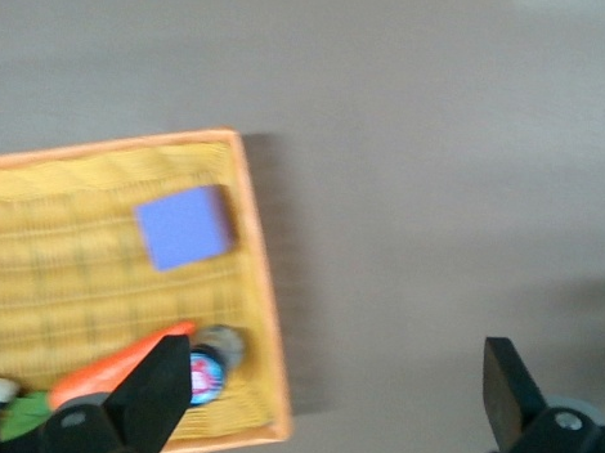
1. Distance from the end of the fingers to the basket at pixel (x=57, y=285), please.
43.9 cm
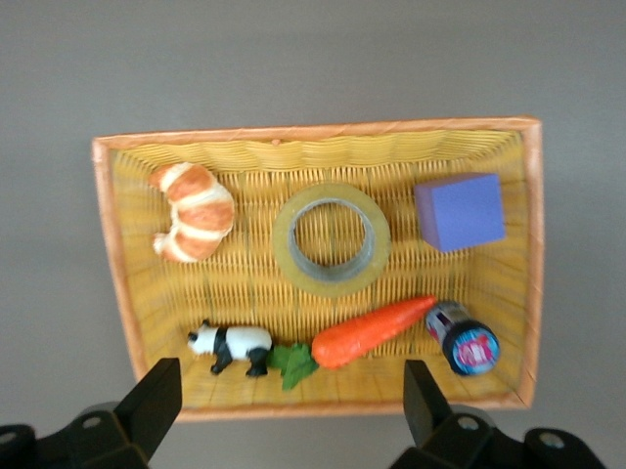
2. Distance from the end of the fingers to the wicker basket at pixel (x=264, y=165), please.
26.3 cm
